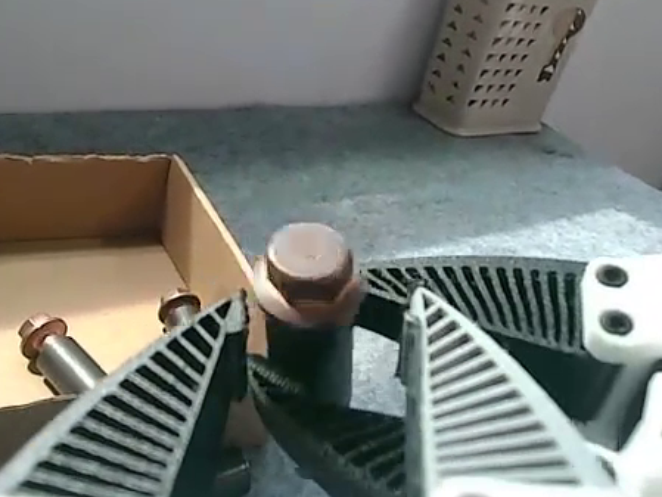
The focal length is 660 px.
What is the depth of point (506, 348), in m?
0.130
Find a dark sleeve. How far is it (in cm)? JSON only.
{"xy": [313, 372], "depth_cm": 13.0}
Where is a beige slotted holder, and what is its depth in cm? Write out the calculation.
Location: (504, 46)
Endpoints: (442, 16), (568, 57)
Size in the image = sqrt((568 - 442)^2 + (57 - 16)^2) = 133 px
Physical size ≈ 12.3 cm
Depth = focal length * physical size / size in the image = 660 * 12.3 / 133 = 61.0 cm
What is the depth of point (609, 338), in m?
0.116
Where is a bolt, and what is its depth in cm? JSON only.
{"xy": [310, 272], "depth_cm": 11.9}
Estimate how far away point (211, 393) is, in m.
0.101
